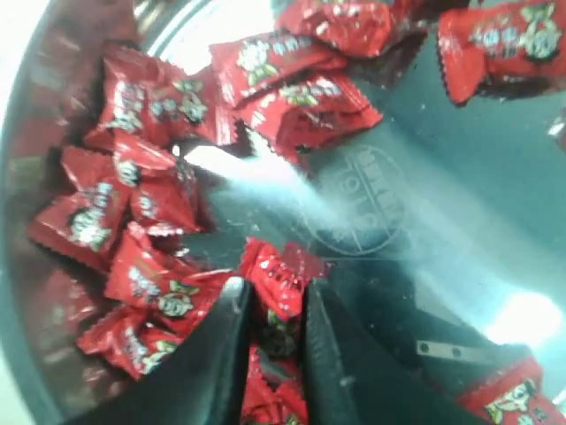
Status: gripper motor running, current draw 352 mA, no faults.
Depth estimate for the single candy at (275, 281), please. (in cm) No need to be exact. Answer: 11
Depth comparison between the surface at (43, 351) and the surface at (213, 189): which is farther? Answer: surface at (213, 189)
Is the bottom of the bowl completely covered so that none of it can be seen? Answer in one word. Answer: No
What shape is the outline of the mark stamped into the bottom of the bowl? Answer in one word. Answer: Circle
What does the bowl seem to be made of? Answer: Shiny metal
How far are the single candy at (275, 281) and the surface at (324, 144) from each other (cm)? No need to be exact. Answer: 6
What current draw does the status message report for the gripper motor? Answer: 352 mA
